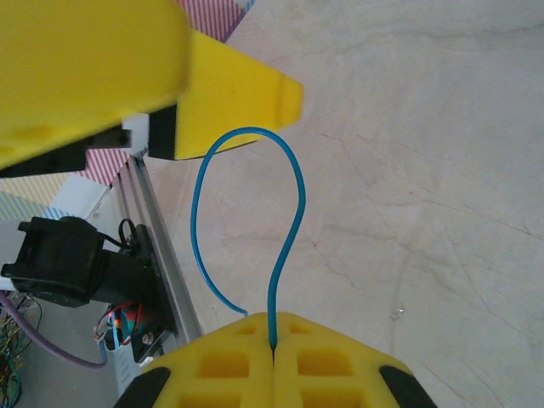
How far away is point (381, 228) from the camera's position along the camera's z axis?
25.4 centimetres

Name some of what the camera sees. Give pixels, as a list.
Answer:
- blue cable (271, 310)

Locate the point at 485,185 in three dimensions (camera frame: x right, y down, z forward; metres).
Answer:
(0.142, -0.013, 0.216)

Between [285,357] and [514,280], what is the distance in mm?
183

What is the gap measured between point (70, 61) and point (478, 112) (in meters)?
0.265

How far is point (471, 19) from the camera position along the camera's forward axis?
0.884ft

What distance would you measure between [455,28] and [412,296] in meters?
0.223

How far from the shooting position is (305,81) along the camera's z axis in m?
0.384

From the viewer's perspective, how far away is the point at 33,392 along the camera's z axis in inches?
21.87

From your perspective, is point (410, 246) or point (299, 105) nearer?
point (299, 105)

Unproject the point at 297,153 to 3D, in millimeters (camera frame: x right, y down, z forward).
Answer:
(31, -54, 346)

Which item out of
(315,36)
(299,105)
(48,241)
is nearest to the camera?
(299,105)

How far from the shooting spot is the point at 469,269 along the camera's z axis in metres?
0.205

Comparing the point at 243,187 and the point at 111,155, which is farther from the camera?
the point at 111,155

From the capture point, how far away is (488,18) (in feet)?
0.852

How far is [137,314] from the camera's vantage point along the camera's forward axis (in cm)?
40.4

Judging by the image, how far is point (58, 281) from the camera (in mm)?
334

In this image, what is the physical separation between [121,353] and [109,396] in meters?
0.051
